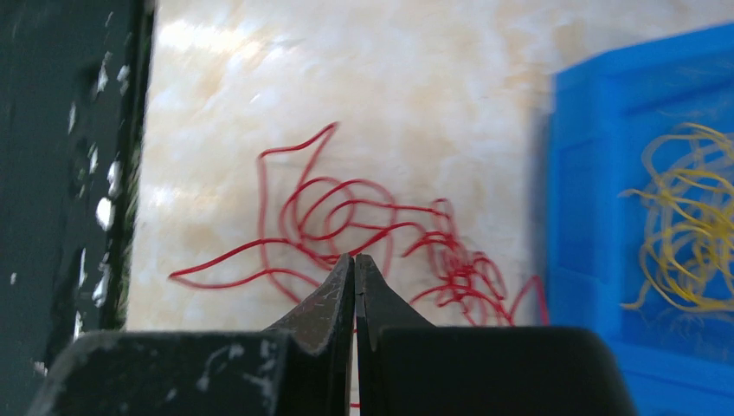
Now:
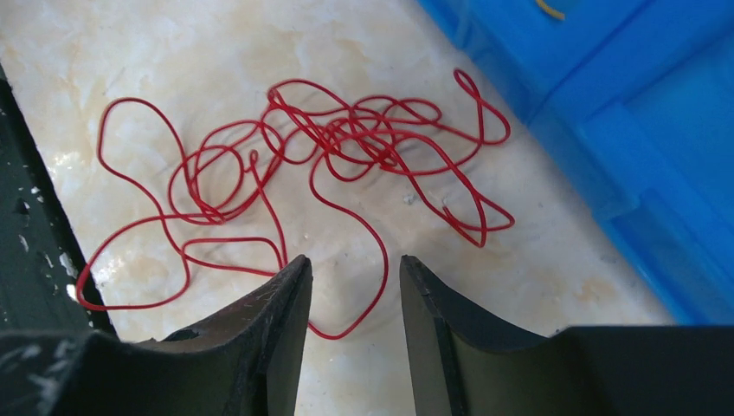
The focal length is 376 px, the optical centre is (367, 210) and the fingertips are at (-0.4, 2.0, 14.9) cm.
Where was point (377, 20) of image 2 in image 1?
[503, 185]
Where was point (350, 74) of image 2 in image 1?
[465, 210]
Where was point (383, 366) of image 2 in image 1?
out of view
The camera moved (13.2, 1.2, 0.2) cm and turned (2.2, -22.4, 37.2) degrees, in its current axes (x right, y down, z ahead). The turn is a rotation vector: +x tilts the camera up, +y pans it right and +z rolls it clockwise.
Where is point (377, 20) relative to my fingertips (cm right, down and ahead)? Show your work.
Same point in image 1: (503, 185)
Lens distortion: small
Corrected for the turn = (503, 185) rotated by (-2.2, 22.4, -37.2) degrees = (640, 46)
Shift in x = 640 - 377 = 263 px
Pixels from centre = 640 - 367 = 273 px
Depth = (focal length * move right - pixels from centre * move ahead) / shift = (376 * 13.2 - 273 * 0.2) / 263 = (4963.2 - 54.6) / 263 = 4908.6 / 263 = 18.7 cm
Right of the camera = (x - centre x) * depth / focal length = (377 - 367) * 18.7 / 376 = 0.5 cm
Down from the camera = (y - centre y) * depth / focal length = (20 - 210) * 18.7 / 376 = -9.4 cm
Offset = (right, down, depth) - fingertips = (0.5, -9.4, 18.7) - (-0.4, 2.0, 14.9) = (0.9, -11.4, 3.8) cm
If I closed now, would that point be between the fingertips? no
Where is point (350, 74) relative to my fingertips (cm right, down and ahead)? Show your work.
Same point in image 1: (465, 210)
Lens distortion: small
Corrected for the turn = (465, 210) rotated by (-2.2, 22.4, -37.2) degrees = (617, 102)
Shift in x = 617 - 350 = 267 px
Pixels from centre = 617 - 367 = 250 px
Depth = (focal length * move right - pixels from centre * move ahead) / shift = (376 * 13.2 - 250 * 0.2) / 267 = (4963.2 - 50) / 267 = 4913.2 / 267 = 18.4 cm
Right of the camera = (x - centre x) * depth / focal length = (350 - 367) * 18.4 / 376 = -0.8 cm
Down from the camera = (y - centre y) * depth / focal length = (74 - 210) * 18.4 / 376 = -6.7 cm
Offset = (right, down, depth) - fingertips = (-0.8, -6.7, 18.4) - (-0.4, 2.0, 14.9) = (-0.4, -8.7, 3.5) cm
If I closed now, would that point be between the fingertips? no
